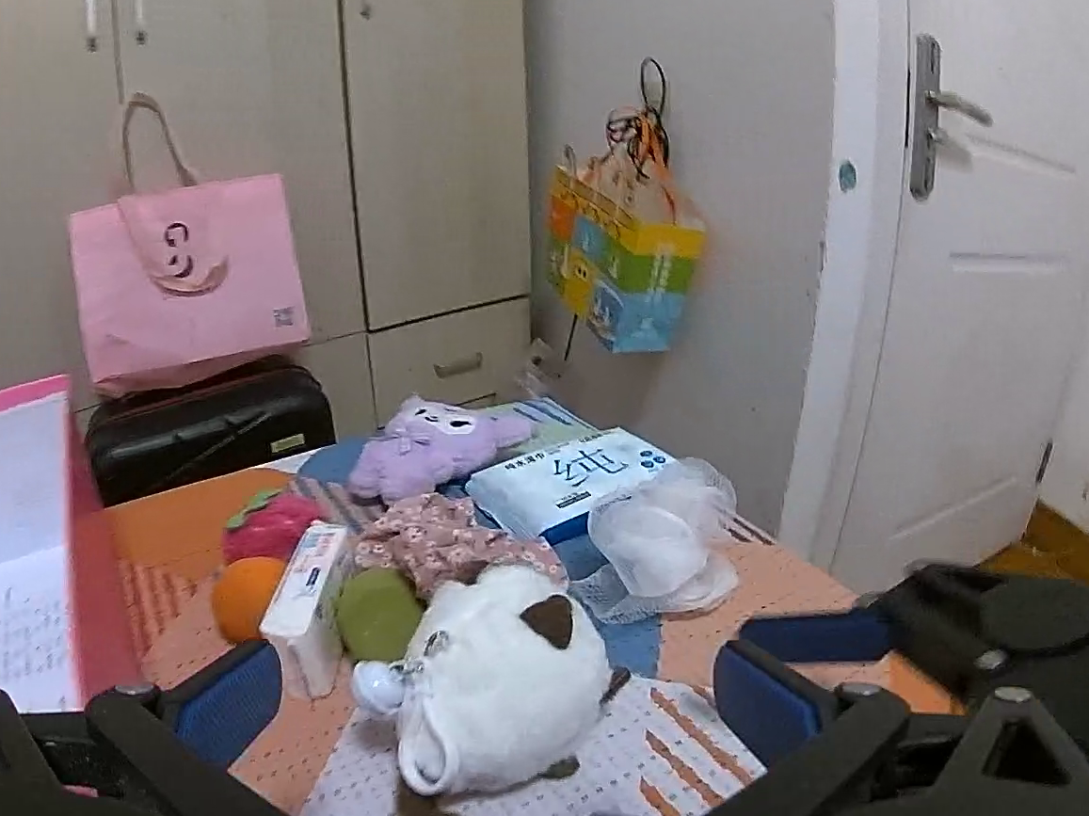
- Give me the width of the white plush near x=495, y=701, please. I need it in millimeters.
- Approximately 72 millimeters.
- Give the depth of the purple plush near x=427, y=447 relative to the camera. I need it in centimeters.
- Approximately 42.5 centimeters.
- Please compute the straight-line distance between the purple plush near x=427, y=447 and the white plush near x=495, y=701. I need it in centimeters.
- Approximately 22.8 centimeters.
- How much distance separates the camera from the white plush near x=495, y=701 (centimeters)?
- Approximately 21.9 centimeters.
